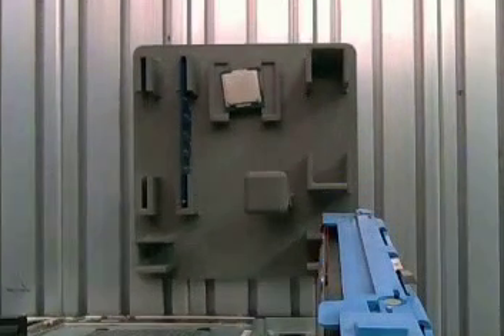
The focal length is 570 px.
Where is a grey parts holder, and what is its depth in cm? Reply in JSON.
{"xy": [244, 136], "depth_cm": 52.9}
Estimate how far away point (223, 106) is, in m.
0.519
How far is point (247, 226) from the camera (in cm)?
52.9
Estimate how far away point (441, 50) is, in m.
0.546
